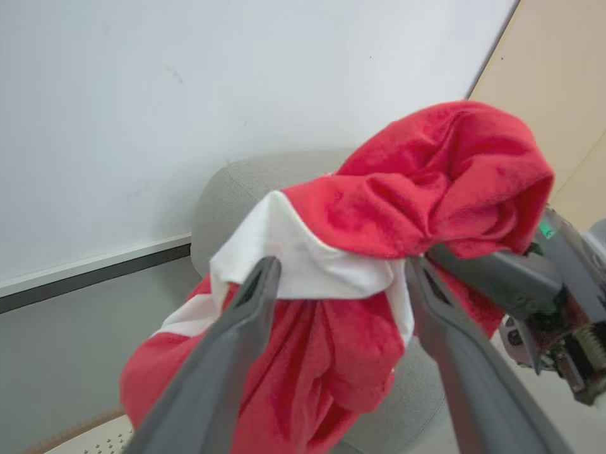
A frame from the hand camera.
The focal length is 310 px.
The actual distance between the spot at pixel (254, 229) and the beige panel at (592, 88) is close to 64.0in.
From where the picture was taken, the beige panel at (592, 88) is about 43.7in away.
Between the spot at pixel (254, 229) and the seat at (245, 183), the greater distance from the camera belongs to the seat at (245, 183).
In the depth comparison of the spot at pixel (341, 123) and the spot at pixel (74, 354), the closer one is the spot at pixel (74, 354).
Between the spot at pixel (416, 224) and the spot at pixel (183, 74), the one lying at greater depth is the spot at pixel (183, 74).
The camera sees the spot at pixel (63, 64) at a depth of 18.2in.
